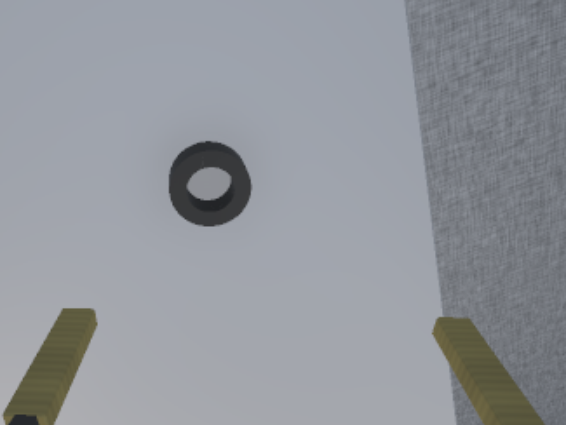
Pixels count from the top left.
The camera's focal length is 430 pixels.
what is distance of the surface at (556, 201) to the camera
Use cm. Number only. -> 128
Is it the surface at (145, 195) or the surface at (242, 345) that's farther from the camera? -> surface at (242, 345)
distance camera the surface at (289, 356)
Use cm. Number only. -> 39
